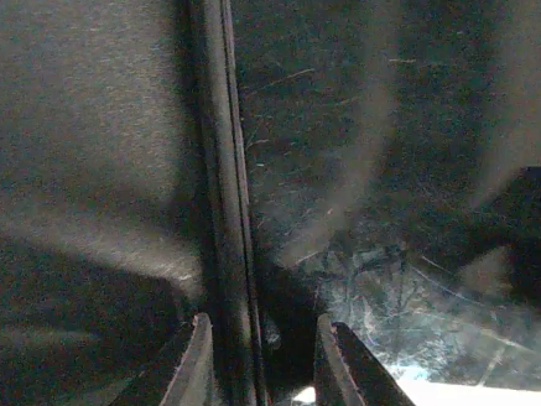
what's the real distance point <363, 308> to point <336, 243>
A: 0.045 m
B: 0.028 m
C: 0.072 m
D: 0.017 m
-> D
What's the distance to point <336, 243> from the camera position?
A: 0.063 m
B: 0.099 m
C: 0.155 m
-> B
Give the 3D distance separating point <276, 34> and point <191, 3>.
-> 0.017 m
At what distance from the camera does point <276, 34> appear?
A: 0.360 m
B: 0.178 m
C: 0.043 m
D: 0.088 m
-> D
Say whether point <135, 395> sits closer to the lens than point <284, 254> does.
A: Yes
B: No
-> A
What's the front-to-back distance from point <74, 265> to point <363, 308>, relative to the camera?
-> 0.022 m
